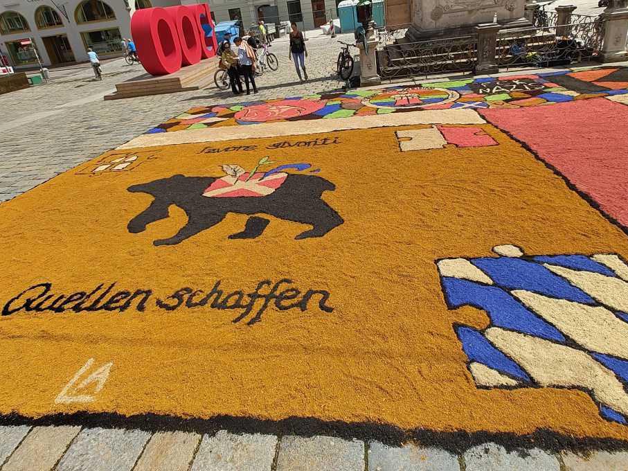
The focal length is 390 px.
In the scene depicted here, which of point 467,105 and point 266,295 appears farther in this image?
point 467,105

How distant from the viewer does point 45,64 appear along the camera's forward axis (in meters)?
40.1

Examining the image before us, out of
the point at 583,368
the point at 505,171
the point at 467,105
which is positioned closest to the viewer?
the point at 583,368

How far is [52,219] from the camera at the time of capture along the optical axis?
596cm

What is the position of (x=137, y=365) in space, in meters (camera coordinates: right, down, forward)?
(-1.33, 0.99, 3.10)

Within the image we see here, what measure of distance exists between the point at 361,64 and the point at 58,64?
40.3m

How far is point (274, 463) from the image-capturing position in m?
2.28

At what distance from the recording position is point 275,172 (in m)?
6.45

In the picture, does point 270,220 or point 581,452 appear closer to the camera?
point 581,452

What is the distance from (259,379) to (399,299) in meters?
1.30

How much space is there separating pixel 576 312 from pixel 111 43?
1783 inches

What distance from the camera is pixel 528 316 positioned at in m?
2.83

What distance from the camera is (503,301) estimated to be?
3012 mm

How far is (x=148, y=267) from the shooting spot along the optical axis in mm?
4345

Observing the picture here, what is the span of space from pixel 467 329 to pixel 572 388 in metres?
0.76

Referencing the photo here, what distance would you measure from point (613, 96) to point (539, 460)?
8.82m

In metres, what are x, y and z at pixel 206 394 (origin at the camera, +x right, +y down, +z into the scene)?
(-0.73, 1.09, 2.75)

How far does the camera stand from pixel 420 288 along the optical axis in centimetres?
336

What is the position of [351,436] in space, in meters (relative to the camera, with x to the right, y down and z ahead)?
(0.23, 1.21, 2.32)

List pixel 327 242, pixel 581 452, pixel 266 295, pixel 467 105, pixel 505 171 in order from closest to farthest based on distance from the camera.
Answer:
1. pixel 581 452
2. pixel 266 295
3. pixel 327 242
4. pixel 505 171
5. pixel 467 105

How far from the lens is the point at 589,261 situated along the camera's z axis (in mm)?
3289

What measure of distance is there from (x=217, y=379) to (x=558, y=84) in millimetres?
10659

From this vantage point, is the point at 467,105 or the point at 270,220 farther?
the point at 467,105
